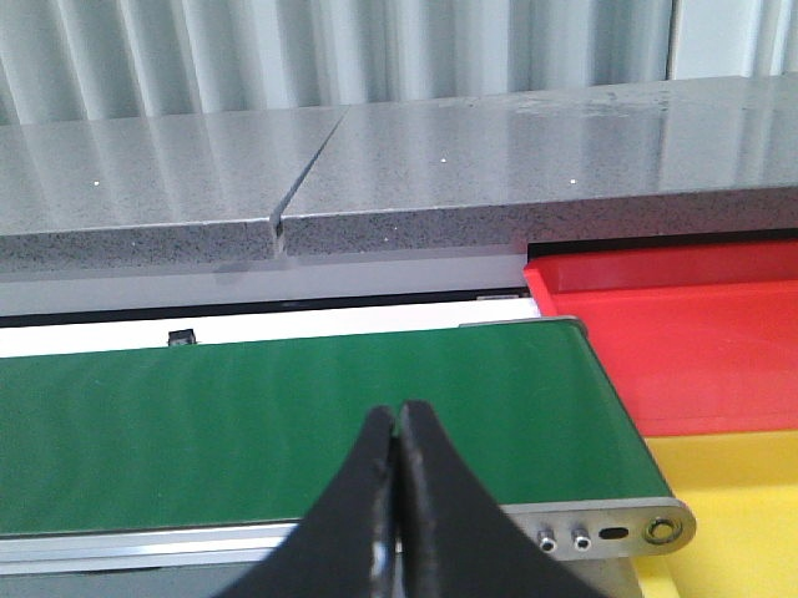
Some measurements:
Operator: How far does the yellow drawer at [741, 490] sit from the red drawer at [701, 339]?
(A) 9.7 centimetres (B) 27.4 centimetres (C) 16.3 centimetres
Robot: C
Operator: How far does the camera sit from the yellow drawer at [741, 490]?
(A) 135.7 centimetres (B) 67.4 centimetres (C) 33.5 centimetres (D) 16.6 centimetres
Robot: C
